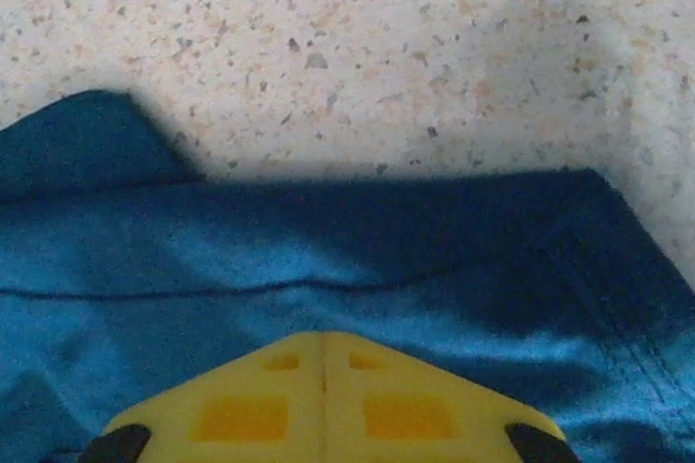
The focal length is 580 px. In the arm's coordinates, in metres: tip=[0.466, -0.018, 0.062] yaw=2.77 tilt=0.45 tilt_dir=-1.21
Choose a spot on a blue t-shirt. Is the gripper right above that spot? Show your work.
Blue t-shirt: pixel (287, 260)
Going straight down, the gripper lands at: (367, 296)
Error right in the picture ≈ -0.018 m
Error up in the picture ≈ 0.006 m
Picture right, in the arm's axes = (cos(yaw), sin(yaw)) = (cos(2.77), sin(2.77)) = (-0.932, 0.363)
Picture up, in the arm's axes = (-sin(yaw), cos(yaw)) = (-0.363, -0.932)
Move = error right × picture right + error up × picture up = -0.018 × (-0.932, 0.363) + 0.006 × (-0.363, -0.932) = (0.015, -0.012) m
New position = tip + move = (0.466, -0.018) + (0.015, -0.012) = (0.481, -0.030) m
Distance to move = √(0.015² + (-0.012)²) = 0.019 m
Lined up (within 0.02 m)? 0.019 < 0.02, so yes
